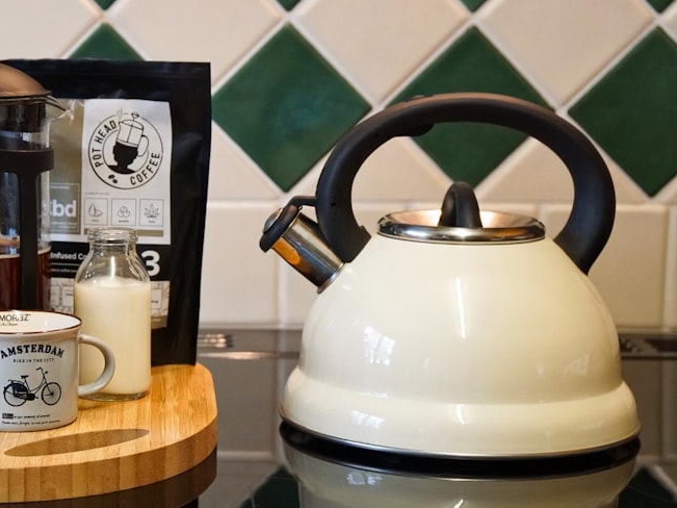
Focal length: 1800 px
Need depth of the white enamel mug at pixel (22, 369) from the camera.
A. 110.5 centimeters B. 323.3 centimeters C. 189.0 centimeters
A
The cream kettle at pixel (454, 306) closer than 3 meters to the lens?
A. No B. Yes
B
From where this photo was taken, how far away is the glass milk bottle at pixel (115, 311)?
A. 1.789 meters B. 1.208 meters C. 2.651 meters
B
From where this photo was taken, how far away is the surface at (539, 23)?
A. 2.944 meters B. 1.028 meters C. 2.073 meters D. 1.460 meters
D
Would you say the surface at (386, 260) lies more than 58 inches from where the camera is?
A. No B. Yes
A
